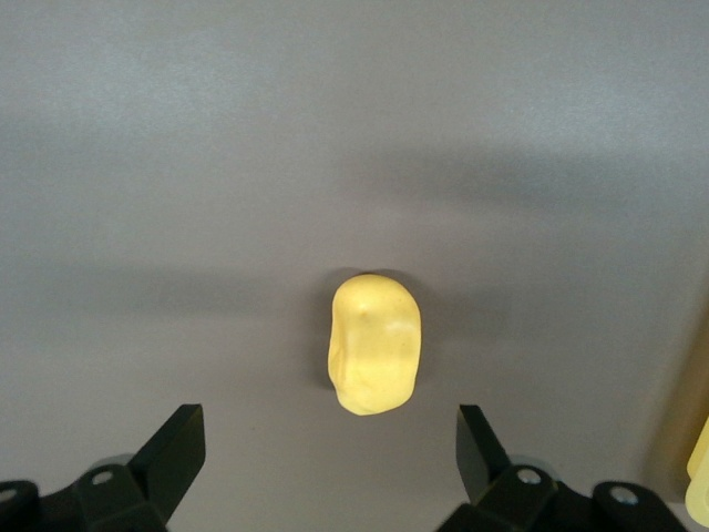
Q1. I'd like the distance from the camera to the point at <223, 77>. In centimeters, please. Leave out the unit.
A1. 25.0

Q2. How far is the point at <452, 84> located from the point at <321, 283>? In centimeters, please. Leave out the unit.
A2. 14.8

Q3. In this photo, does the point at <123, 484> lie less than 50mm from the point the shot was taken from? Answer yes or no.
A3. no

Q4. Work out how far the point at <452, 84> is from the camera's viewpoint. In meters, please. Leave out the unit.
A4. 0.252

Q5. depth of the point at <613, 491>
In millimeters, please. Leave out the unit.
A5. 97

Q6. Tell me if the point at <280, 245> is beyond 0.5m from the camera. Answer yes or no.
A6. no

